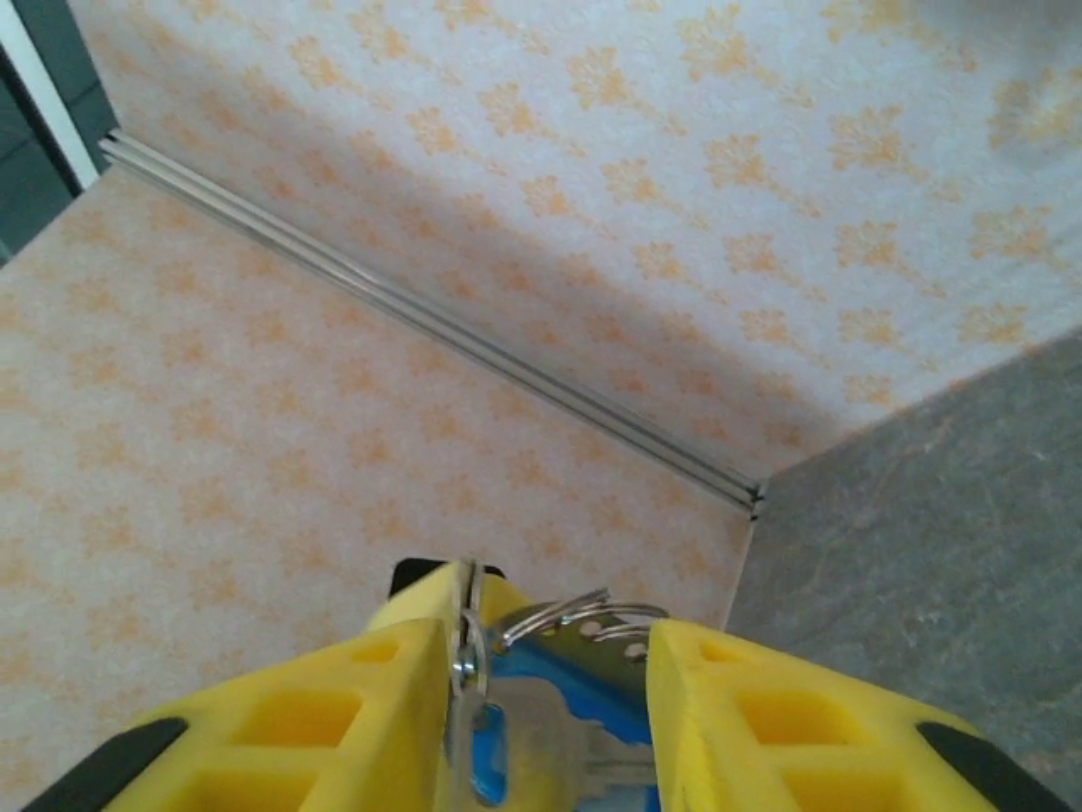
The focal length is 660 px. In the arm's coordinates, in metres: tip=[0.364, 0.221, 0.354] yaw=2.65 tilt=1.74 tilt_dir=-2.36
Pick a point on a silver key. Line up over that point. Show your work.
Silver key: pixel (541, 736)
Spot straight below the gripper: right of the picture
Offset right in the picture: about -0.031 m
Offset up in the picture: about 0.032 m
Picture right, in the arm's axes = (cos(yaw), sin(yaw)) = (cos(2.65), sin(2.65)) = (-0.882, 0.472)
Picture up, in the arm's axes = (-sin(yaw), cos(yaw)) = (-0.472, -0.882)
Move = offset right * picture right + offset up * picture up = -0.031 * (-0.882, 0.472) + 0.032 * (-0.472, -0.882) = (0.012, -0.043) m
Target = tip + move = (0.364, 0.221) + (0.012, -0.043) = (0.376, 0.178) m
Length of the move = sqrt(0.012^2 + (-0.043)^2) = 0.045 m
Already lined up (within 0.02 m)? 0.045 >= 0.02, so no
